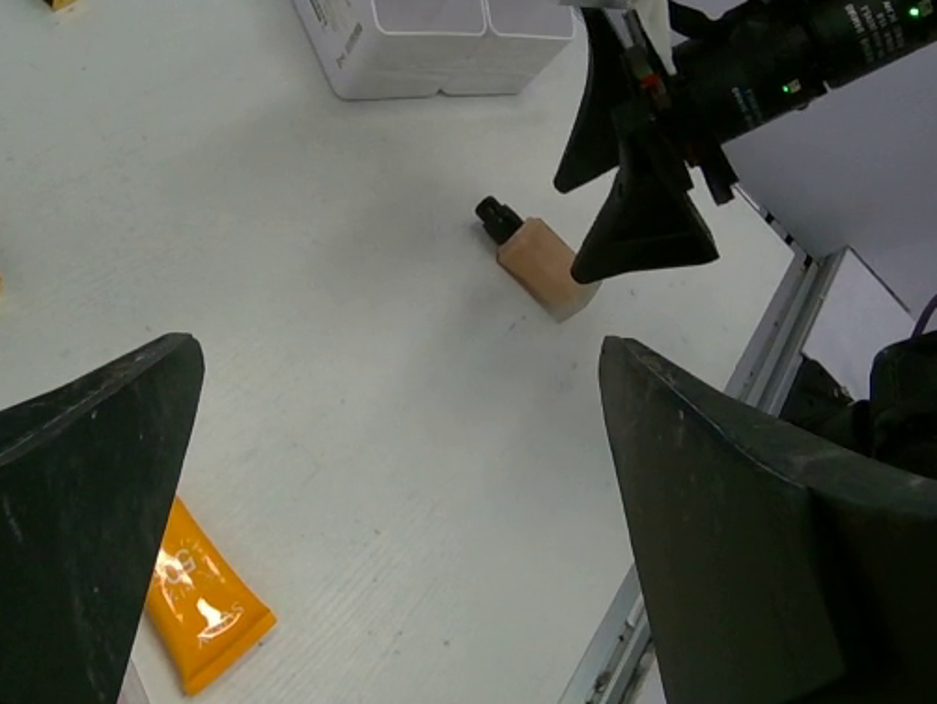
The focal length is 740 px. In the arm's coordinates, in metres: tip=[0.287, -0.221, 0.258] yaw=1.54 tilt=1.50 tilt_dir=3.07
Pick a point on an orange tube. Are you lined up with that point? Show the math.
Orange tube: pixel (209, 619)
Spot straight below the gripper: (161, 575)
Gap right in the picture: about 0.022 m
Gap up in the picture: about -0.017 m
Picture right, in the arm's axes = (cos(yaw), sin(yaw)) = (cos(1.54), sin(1.54)) = (0.031, 1.000)
Picture up, in the arm's axes = (-sin(yaw), cos(yaw)) = (-1.000, 0.031)
Move = gap right * picture right + gap up * picture up = 0.022 * (0.031, 1.000) + (-0.017) * (-1.000, 0.031) = (0.018, 0.021) m
New position = tip + move = (0.287, -0.221) + (0.018, 0.021) = (0.305, -0.200) m
Distance to move = sqrt(0.018^2 + 0.021^2) = 0.028 m
Lined up (within 0.02 m)? 0.028 >= 0.02, so no
